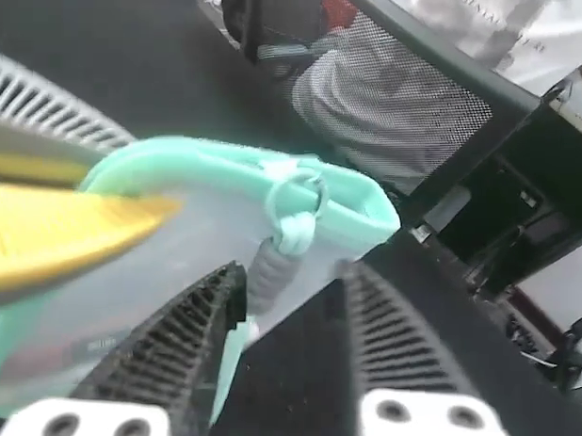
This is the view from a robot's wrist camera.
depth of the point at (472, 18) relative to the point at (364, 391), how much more 51.1 centimeters.
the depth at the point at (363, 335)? 9.9 centimeters.
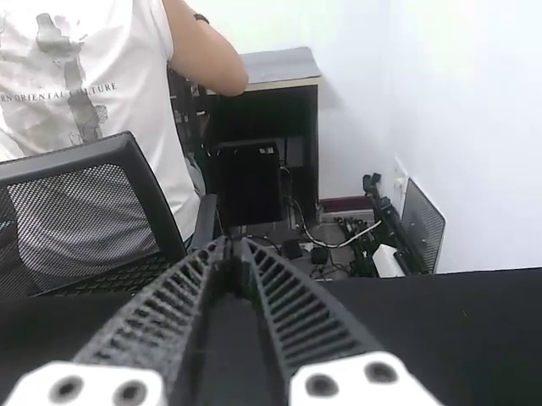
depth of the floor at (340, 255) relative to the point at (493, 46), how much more 56.1 centimeters.
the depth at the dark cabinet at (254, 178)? 135.9 centimeters.
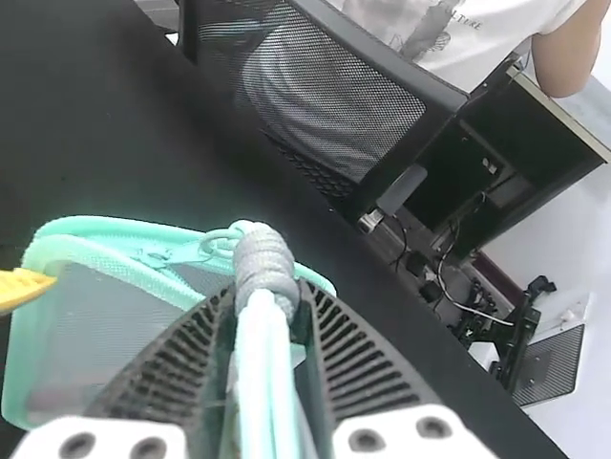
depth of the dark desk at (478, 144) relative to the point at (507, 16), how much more 69.5 centimeters.
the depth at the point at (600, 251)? 122.5 centimeters.
